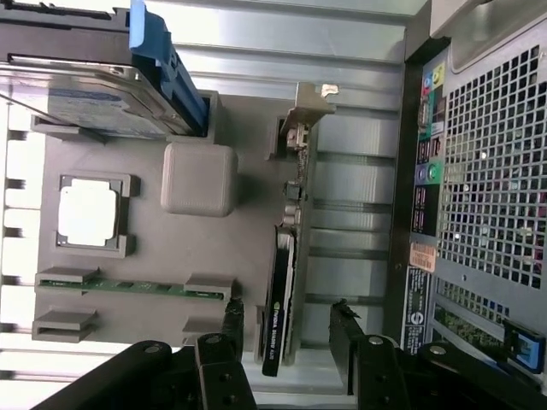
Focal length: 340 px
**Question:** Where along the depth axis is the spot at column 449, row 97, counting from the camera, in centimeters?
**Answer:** 22.6cm

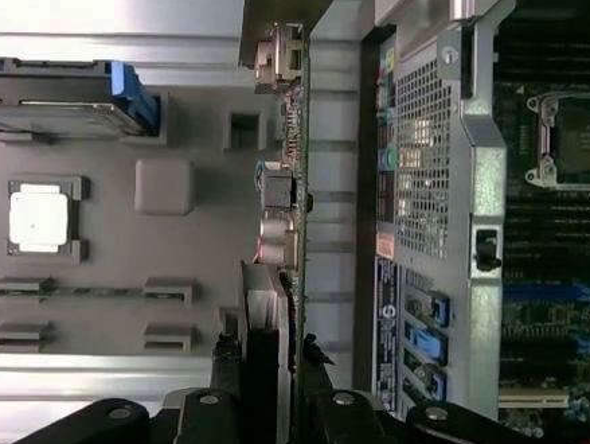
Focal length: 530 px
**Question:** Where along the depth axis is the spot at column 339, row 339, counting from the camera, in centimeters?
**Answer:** 43.2cm

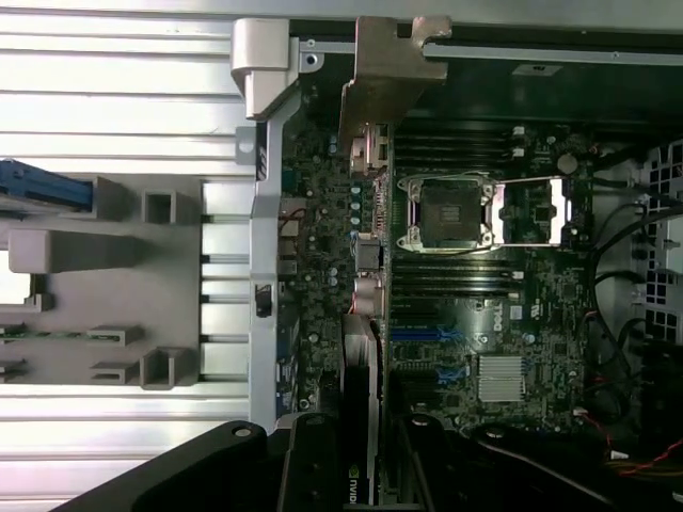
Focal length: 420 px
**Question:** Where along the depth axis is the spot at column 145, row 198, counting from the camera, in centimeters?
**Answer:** 37.0cm

